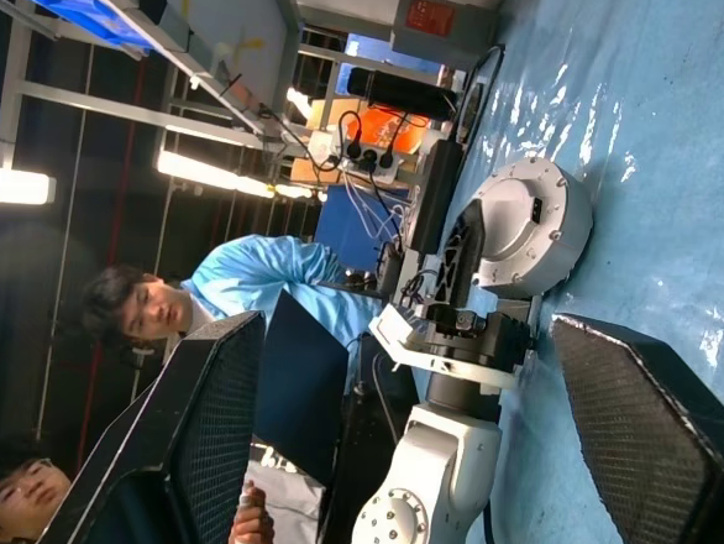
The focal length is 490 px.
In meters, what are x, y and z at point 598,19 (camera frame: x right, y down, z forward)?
(0.176, -0.188, 0.368)

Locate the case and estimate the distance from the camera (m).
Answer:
(525,226), 0.291 m

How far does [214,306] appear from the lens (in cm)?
114.1

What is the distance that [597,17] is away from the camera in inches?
14.61

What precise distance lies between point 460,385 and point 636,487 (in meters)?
0.245

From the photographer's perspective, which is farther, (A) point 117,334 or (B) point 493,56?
(A) point 117,334

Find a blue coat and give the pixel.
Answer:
[240, 275]

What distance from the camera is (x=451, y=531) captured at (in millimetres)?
287

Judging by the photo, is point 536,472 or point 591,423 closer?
point 591,423

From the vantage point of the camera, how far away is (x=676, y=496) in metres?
0.064

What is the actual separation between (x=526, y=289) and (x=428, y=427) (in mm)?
108

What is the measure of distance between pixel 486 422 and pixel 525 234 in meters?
0.120

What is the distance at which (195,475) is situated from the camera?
0.065 meters

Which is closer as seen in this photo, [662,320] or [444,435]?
[662,320]

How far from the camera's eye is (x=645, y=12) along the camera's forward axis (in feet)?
0.975

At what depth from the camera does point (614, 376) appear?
0.264ft

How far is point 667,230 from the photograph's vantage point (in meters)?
0.219

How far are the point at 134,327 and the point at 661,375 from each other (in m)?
1.157

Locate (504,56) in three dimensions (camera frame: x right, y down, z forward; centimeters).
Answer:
(20.3, -30.7, 70.4)
